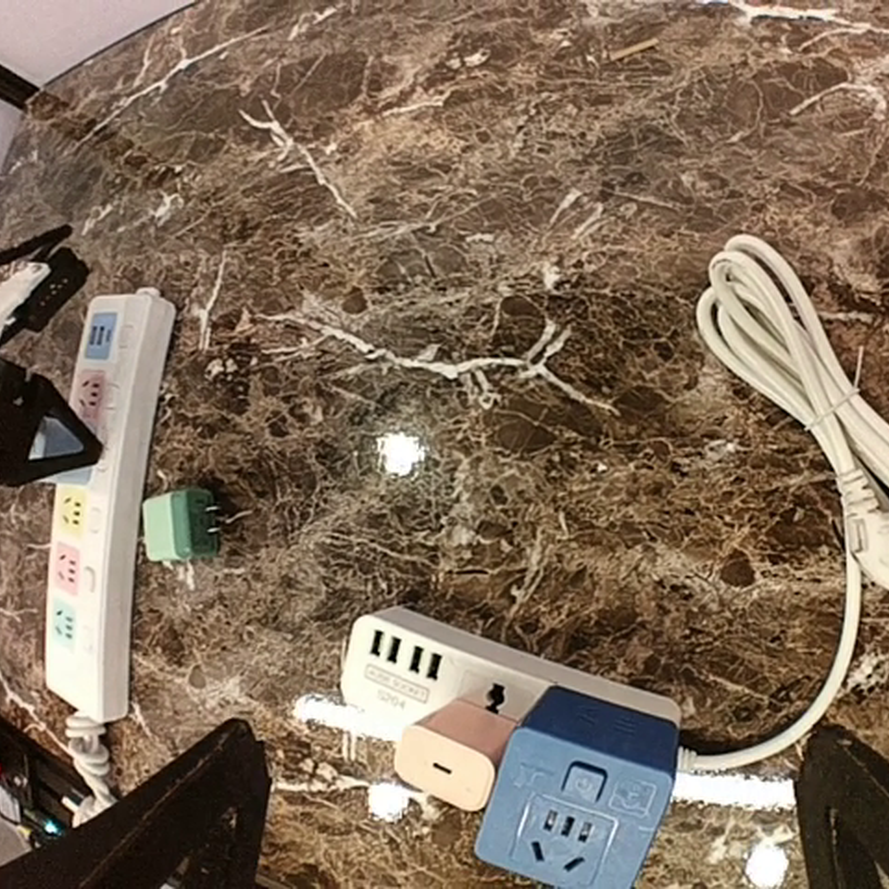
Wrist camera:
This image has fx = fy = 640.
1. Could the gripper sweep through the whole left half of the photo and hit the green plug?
yes
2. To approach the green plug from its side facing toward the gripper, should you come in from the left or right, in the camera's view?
right
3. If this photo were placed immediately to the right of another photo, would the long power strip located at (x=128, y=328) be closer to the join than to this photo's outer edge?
yes
